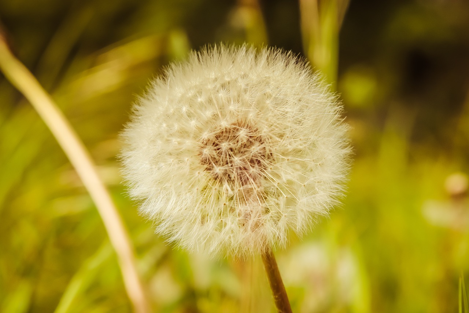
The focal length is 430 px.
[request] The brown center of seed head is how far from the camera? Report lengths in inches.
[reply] The brown center of seed head sits about 3.3 in away.
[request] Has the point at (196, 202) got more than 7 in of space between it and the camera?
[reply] No.
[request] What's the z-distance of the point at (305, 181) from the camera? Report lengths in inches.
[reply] 3.3 in, roughly.
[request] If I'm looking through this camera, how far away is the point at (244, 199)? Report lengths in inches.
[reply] Looks like 3.2 in.
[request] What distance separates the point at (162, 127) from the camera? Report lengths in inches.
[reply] 3.5 in, roughly.
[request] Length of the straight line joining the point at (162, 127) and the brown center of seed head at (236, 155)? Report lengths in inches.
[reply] Around 0.6 in.
